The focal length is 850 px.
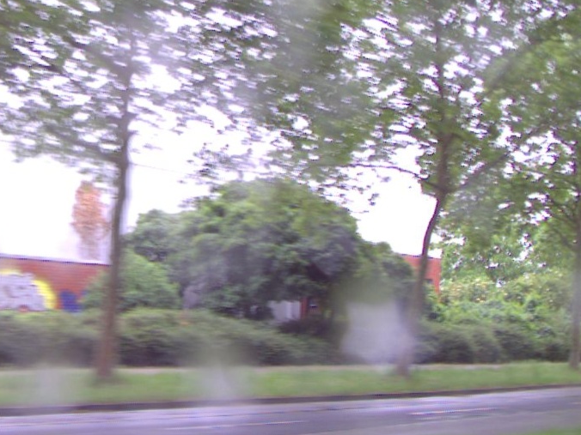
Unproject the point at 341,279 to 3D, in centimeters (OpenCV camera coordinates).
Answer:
(203, 251, 3643)

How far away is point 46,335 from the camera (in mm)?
25440

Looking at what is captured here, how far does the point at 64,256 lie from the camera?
34258 mm

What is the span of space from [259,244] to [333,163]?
461 centimetres

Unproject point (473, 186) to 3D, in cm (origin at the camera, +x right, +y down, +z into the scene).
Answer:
(642, -97, 3298)

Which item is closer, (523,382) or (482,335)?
(523,382)

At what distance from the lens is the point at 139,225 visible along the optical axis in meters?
38.8

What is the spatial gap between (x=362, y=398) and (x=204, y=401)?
3.67m

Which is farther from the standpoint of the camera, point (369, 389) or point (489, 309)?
point (489, 309)

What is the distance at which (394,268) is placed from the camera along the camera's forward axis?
134 feet

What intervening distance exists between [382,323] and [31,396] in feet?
88.5

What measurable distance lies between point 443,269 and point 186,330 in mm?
48972

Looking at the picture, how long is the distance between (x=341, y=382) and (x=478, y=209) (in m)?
14.0

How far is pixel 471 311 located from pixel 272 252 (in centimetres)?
1427

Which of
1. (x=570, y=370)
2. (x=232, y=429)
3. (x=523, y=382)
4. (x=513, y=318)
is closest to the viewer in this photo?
(x=232, y=429)

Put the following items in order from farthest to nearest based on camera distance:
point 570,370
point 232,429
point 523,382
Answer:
point 570,370 > point 523,382 > point 232,429

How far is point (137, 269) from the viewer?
107 feet

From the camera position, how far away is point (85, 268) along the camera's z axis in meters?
35.1

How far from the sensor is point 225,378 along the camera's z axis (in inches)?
847

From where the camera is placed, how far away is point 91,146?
2014 centimetres

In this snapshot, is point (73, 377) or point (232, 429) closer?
point (232, 429)

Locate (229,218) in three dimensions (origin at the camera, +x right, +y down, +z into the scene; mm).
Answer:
(-2560, 48, 35512)

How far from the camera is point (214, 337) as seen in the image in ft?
99.4
